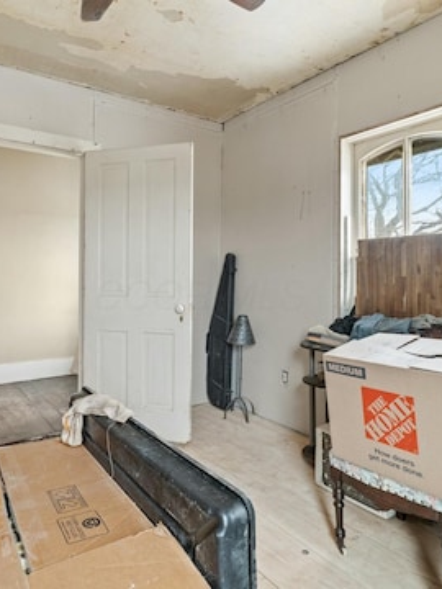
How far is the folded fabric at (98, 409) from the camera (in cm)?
118.2
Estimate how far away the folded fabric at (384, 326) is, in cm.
240.0
